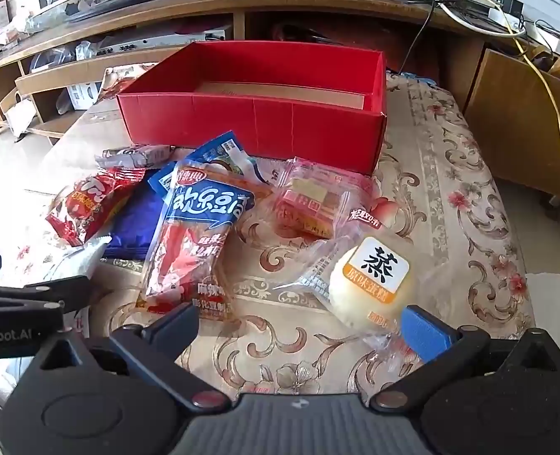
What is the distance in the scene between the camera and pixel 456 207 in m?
0.262

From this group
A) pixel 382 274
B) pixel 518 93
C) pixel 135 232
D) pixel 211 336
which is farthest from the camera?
pixel 518 93

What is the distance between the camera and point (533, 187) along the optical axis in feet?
1.533

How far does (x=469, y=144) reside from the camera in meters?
0.322

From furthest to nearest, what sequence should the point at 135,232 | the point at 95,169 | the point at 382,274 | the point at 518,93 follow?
the point at 518,93
the point at 95,169
the point at 135,232
the point at 382,274

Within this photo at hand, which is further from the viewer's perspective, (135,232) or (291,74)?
(291,74)

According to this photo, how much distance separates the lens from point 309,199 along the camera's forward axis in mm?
236

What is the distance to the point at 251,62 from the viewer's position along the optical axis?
40.5 centimetres

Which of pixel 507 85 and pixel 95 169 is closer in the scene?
pixel 95 169

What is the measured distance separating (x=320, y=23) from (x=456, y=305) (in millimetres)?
512

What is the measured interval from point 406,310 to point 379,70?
0.314 m

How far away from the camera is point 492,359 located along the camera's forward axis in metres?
0.070

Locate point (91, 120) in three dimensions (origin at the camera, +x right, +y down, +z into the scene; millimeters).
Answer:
(-290, -164, 393)

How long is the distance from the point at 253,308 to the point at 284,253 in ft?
0.165

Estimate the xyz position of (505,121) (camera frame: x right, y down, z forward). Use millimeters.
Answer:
(377, -184, 402)

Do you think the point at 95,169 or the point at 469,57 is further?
the point at 469,57

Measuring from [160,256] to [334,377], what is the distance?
0.145 metres

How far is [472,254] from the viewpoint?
230mm

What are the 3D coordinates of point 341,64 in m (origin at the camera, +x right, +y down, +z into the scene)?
(0.080, -0.222, 0.375)

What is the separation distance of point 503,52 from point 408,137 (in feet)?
0.968

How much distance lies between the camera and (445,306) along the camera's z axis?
0.668 feet

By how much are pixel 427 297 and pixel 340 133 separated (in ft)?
0.512

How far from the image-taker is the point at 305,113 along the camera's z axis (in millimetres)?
257
